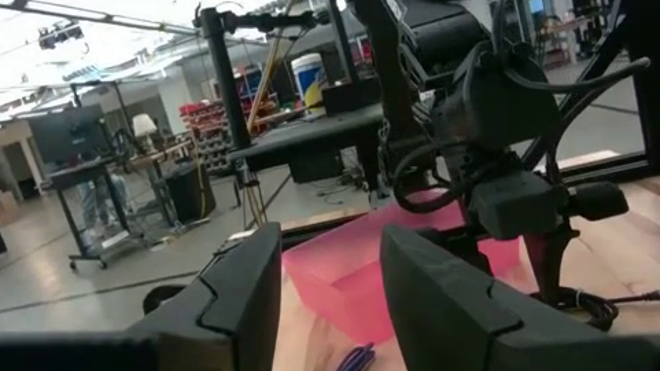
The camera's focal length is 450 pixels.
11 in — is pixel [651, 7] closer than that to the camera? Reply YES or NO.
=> NO
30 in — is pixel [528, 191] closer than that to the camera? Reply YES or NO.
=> YES
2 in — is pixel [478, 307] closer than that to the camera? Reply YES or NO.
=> NO
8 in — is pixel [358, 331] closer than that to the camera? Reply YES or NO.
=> NO
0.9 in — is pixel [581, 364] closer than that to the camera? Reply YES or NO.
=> NO
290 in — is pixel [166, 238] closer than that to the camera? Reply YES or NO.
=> YES
